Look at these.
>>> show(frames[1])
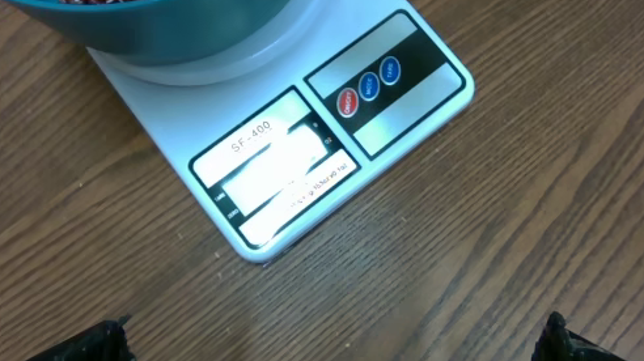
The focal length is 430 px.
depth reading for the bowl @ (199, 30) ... 6.7 inches.
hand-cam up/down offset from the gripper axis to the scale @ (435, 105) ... Up by 0.7 inches.
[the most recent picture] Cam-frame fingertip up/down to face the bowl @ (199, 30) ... Up.
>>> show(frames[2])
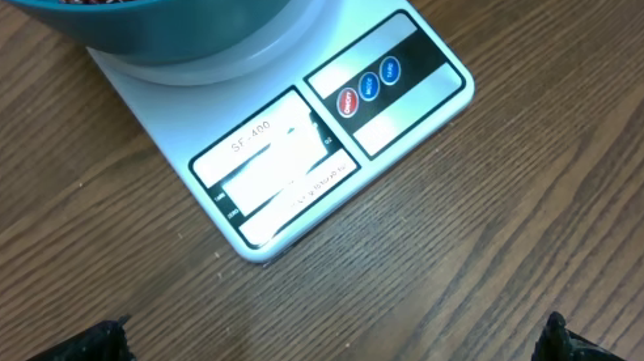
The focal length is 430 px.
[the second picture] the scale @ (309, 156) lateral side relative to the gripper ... Left.
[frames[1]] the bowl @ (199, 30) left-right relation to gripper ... Left.
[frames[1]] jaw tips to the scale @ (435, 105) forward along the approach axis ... 5.8 inches.
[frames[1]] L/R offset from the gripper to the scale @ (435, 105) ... Right by 2.0 inches.
